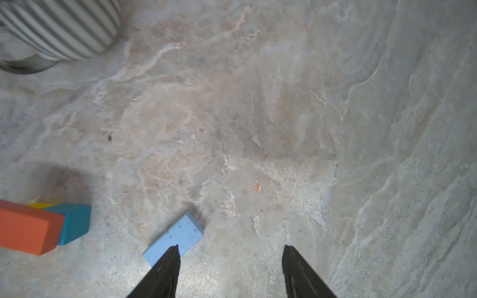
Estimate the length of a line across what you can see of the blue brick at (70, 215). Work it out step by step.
Physical size ≈ 3.7 cm
Opposite edges: (65, 203), (79, 237)
Size in pixels = √((79 - 65)² + (237 - 203)²) = 37 px
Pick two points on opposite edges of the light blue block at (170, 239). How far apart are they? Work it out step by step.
Physical size ≈ 2.9 cm
Opposite edges: (164, 232), (183, 253)
Size in pixels = √((183 - 164)² + (253 - 232)²) = 28 px
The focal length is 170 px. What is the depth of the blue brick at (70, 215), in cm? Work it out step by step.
Depth = focal length × physical size / size in pixels = 170 × 3.7 / 37 = 17.0 cm
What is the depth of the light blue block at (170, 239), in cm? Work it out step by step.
Depth = focal length × physical size / size in pixels = 170 × 2.9 / 28 = 17.6 cm
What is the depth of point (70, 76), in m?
0.189
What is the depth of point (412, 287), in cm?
20.9
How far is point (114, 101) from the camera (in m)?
0.192
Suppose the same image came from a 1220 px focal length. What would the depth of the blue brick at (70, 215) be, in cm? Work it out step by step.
Depth = focal length × physical size / size in pixels = 1220 × 3.7 / 37 = 122.0 cm
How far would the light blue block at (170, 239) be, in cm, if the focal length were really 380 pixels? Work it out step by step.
Depth = focal length × physical size / size in pixels = 380 × 2.9 / 28 = 39.4 cm
